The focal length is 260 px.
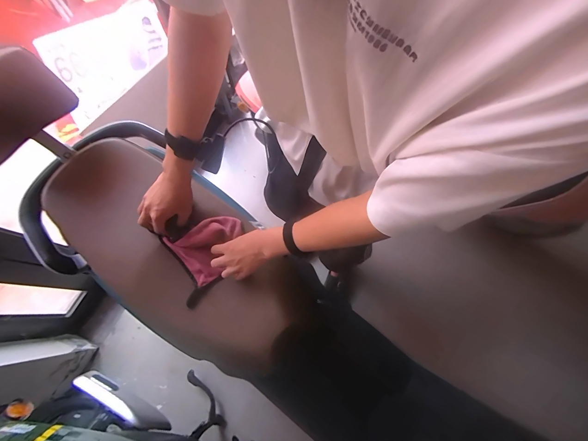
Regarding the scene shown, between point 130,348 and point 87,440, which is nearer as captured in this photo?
point 87,440

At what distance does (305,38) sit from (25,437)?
40.76 inches

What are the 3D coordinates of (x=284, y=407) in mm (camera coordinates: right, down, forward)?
(-34, 696, 988)

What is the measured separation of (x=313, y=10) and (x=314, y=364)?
3.758ft

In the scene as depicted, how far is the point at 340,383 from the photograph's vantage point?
0.99 meters

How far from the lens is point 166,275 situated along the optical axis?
1.998ft

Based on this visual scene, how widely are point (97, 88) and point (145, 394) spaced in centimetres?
189.8

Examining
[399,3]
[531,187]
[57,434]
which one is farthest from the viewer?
[57,434]

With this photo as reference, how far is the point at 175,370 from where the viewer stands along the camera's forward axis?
1297mm

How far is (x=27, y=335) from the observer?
1016 mm

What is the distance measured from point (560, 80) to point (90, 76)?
2384 millimetres

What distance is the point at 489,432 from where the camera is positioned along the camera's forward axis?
21.37 inches

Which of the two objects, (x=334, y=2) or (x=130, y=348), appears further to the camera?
(x=130, y=348)

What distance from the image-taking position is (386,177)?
11.26 inches

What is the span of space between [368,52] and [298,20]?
6.7 centimetres

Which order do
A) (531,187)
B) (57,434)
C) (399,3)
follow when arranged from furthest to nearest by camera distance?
(57,434) → (531,187) → (399,3)

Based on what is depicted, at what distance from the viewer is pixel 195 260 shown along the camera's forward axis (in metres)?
0.56

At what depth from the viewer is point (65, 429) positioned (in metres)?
0.71

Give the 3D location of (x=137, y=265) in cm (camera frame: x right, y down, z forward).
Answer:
(-34.2, 9.9, 58.1)

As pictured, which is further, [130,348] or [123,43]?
[123,43]

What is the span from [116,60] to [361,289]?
2.24 m

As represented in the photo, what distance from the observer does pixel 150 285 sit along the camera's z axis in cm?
59.6

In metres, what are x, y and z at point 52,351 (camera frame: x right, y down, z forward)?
(-0.962, 0.520, 1.055)
